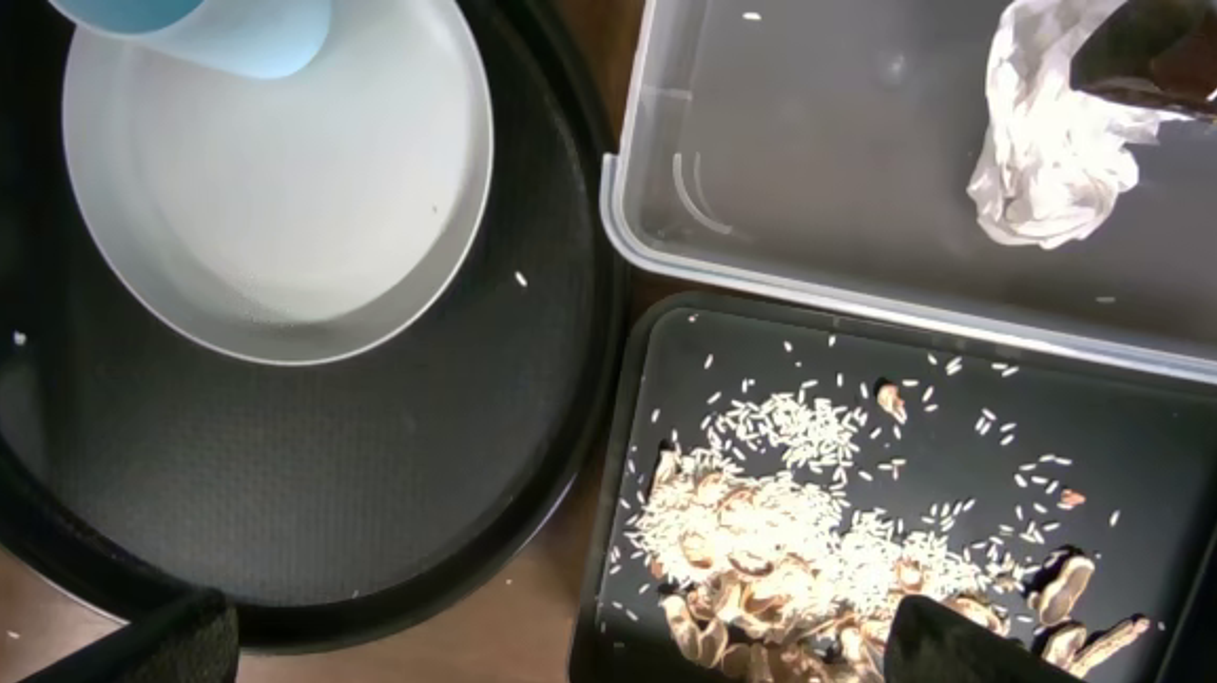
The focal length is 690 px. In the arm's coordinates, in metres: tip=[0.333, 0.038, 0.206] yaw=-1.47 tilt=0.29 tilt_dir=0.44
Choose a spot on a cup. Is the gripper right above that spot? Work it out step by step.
Cup: at (252, 38)
Spot straight below the gripper: (606, 384)
Offset right in the image ≈ -0.127 m
Offset up in the image ≈ 0.130 m
Image right, in the arm's axes = (cos(yaw), sin(yaw)) = (cos(-1.47), sin(-1.47)) = (0.101, -0.995)
Image up, in the arm's axes = (-sin(yaw), cos(yaw)) = (0.995, 0.101)
Move = offset right × image right + offset up × image up = -0.127 × (0.101, -0.995) + 0.130 × (0.995, 0.101) = (0.117, 0.139) m
Target = tip + move = (0.333, 0.038) + (0.117, 0.139) = (0.450, 0.177) m
Length of the move = √(0.117² + 0.139²) = 0.182 m
Lined up (within 0.02 m)? 0.182 ≥ 0.02, so no
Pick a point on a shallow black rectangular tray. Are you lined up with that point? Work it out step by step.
Shallow black rectangular tray: at (1142, 428)
Spot straight below the gripper: (606, 384)
Offset right in the image ≈ 0.225 m
Offset up in the image ≈ -0.015 m
Image right, in the arm's axes = (cos(yaw), sin(yaw)) = (cos(-1.47), sin(-1.47)) = (0.101, -0.995)
Image up, in the arm's axes = (-sin(yaw), cos(yaw)) = (0.995, 0.101)
Move = offset right × image right + offset up × image up = 0.225 × (0.101, -0.995) + (-0.015) × (0.995, 0.101) = (0.008, -0.225) m
Target = tip + move = (0.333, 0.038) + (0.008, -0.225) = (0.341, -0.187) m
Length of the move = √(0.008² + (-0.225)²) = 0.225 m
Lined up (within 0.02 m)? 0.225 ≥ 0.02, so no
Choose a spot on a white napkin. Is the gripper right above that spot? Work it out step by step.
White napkin: at (1057, 167)
Spot straight below the gripper: (606, 384)
Offset right in the image ≈ 0.152 m
Offset up in the image ≈ 0.085 m
Image right, in the arm's axes = (cos(yaw), sin(yaw)) = (cos(-1.47), sin(-1.47)) = (0.101, -0.995)
Image up, in the arm's axes = (-sin(yaw), cos(yaw)) = (0.995, 0.101)
Move = offset right × image right + offset up × image up = 0.152 × (0.101, -0.995) + 0.085 × (0.995, 0.101) = (0.100, -0.143) m
Target = tip + move = (0.333, 0.038) + (0.100, -0.143) = (0.433, -0.105) m
Length of the move = √(0.100² + (-0.143)²) = 0.174 m
Lined up (within 0.02 m)? 0.174 ≥ 0.02, so no
